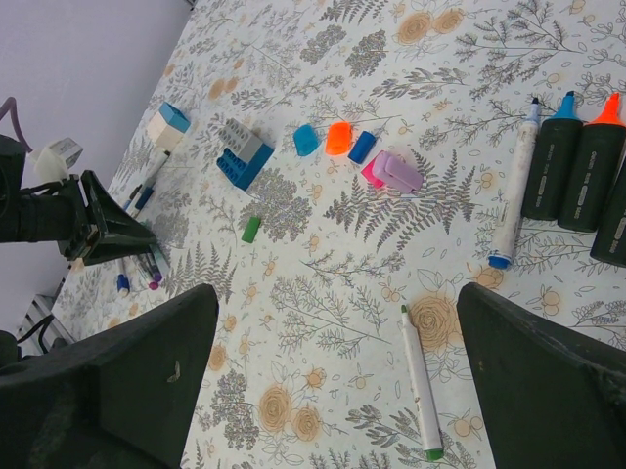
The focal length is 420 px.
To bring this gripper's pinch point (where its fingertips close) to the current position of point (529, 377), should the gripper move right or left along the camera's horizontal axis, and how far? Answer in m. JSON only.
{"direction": "right", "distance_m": 0.039}

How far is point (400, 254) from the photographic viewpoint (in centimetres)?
36.0

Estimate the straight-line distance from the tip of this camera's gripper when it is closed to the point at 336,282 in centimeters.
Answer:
24.8

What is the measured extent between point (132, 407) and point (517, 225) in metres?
0.278

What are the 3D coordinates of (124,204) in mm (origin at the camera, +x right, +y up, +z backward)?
(-333, 53, -771)

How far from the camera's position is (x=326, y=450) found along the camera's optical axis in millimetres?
342

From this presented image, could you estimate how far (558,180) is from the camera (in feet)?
0.925

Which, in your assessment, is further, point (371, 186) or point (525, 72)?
point (371, 186)

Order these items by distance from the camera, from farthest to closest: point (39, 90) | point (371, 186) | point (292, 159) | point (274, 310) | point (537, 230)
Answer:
point (39, 90), point (292, 159), point (274, 310), point (371, 186), point (537, 230)

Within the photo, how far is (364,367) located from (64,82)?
2.719 ft

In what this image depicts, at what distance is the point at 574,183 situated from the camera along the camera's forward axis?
274 mm

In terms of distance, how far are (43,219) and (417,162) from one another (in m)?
0.434

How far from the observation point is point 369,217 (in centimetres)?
39.7

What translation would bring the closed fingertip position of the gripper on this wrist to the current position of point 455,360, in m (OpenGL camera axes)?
(0.095, -0.071, -0.151)

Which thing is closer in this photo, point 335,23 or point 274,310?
point 274,310

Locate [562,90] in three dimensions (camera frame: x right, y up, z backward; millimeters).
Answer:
(193, 112, -314)

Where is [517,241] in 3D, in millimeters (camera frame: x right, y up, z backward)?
(149, -5, -298)

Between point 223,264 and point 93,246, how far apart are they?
0.171 meters

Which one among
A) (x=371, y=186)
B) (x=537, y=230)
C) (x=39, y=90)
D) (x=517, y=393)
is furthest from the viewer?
(x=39, y=90)

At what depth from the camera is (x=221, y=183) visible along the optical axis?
23.01 inches

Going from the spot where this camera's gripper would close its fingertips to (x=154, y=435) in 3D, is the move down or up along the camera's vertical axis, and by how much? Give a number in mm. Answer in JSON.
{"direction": "down", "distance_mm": 28}

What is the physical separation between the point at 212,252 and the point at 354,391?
0.275m

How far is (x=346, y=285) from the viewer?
38.7cm

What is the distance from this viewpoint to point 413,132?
1.303 ft

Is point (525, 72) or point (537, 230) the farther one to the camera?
point (525, 72)

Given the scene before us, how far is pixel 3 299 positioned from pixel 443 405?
89.9 centimetres

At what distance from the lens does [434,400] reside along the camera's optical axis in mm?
299
